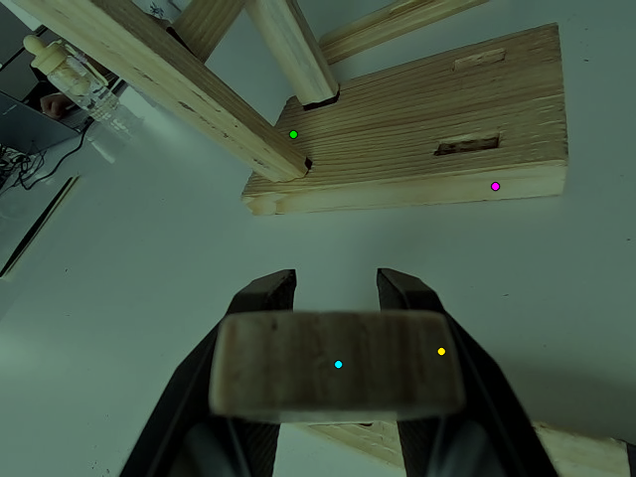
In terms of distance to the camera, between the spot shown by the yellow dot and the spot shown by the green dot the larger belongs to the spot shown by the green dot.
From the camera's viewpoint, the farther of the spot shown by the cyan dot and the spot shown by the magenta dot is the spot shown by the magenta dot.
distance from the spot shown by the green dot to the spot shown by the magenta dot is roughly 17.2 centimetres
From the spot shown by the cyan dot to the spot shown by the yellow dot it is 2.1 centimetres.
